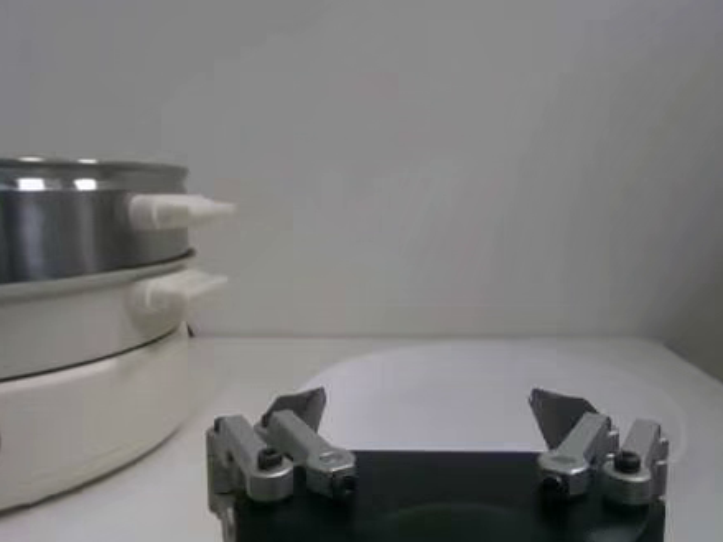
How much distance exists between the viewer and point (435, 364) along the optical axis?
1.863 feet

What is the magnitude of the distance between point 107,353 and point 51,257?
76mm

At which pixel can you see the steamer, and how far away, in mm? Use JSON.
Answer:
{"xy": [20, 346], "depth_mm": 346}

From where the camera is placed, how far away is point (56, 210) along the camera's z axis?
0.348 m

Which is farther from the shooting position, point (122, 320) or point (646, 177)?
point (646, 177)

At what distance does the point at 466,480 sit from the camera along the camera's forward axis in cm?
15.0

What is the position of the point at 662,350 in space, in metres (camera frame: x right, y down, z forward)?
(0.387, 0.101, 0.659)

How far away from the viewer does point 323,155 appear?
0.728 m

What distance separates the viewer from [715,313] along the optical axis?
28.43 inches

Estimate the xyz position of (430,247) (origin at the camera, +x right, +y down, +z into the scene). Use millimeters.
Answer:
(97, -32, 737)

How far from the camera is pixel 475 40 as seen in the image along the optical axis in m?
0.686

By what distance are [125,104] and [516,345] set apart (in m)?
0.606

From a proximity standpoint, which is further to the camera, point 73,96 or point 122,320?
point 73,96

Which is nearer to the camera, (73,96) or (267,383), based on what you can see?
(267,383)

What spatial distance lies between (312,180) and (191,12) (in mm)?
262

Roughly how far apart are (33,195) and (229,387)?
0.296 m

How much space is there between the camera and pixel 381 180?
0.726 m

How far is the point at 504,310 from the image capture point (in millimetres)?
743
